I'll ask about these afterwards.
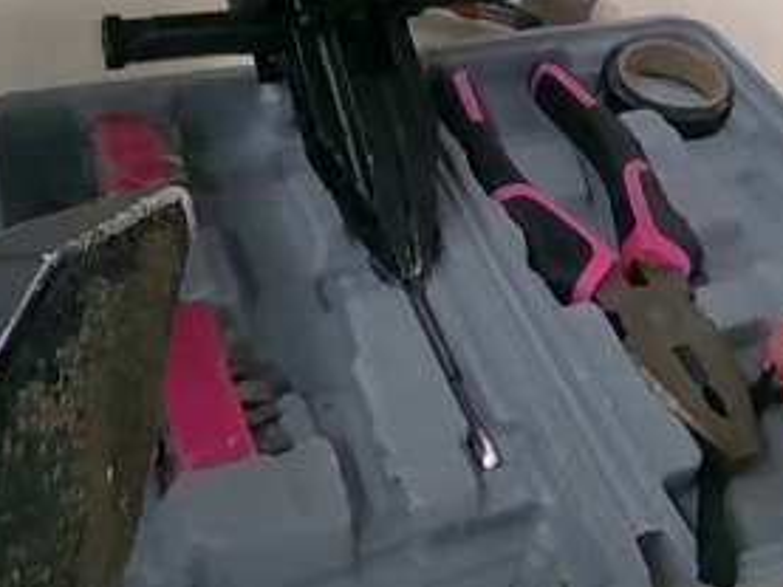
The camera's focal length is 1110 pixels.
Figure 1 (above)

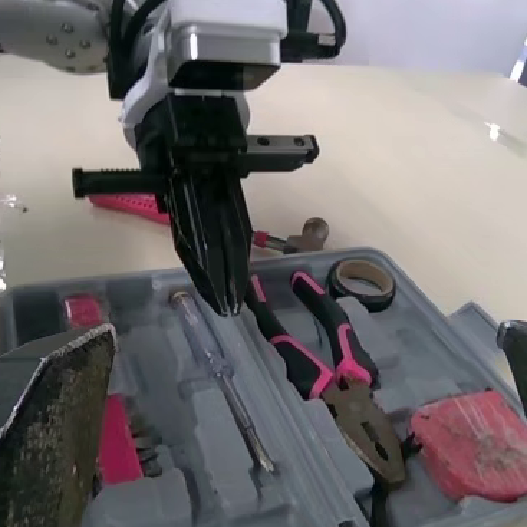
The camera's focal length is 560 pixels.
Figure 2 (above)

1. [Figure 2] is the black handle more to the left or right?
right
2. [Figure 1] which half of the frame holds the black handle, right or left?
left
